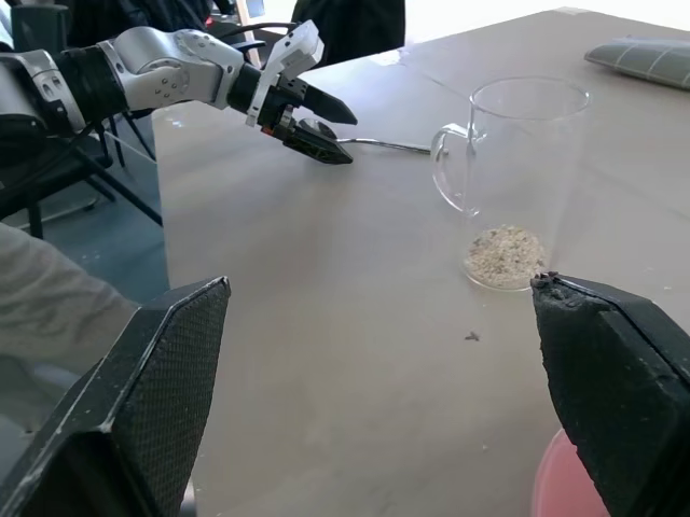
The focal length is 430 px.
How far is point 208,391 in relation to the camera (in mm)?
86

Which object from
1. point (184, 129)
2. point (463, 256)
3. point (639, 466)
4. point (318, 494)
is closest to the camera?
point (639, 466)

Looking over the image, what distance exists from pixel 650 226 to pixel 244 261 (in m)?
0.308

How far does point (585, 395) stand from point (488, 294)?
0.217m

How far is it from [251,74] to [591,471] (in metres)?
0.407

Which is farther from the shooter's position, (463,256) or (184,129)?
(184,129)

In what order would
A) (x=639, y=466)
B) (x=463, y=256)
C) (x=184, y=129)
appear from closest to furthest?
(x=639, y=466) < (x=463, y=256) < (x=184, y=129)

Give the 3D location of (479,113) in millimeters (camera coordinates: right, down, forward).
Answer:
(76, -78, 232)

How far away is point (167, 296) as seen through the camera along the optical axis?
8.2cm

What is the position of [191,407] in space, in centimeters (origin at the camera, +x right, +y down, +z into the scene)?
(-2.6, 2.7, 7.6)

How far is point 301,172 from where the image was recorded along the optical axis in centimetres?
43.7

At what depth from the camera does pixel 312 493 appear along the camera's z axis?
20.5 centimetres

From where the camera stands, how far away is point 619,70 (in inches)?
20.71

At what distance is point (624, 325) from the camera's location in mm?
68

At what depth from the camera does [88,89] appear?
0.341 meters

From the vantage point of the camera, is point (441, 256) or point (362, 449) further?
point (441, 256)

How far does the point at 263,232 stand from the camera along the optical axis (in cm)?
36.9

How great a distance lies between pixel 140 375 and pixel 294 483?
0.177 m

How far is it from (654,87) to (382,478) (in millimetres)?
543

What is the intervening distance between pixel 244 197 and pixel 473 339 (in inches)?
10.11

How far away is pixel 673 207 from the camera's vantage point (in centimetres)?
32.7

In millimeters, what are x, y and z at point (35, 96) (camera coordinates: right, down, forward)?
(-231, -122, 323)

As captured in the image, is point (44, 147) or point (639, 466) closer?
point (639, 466)
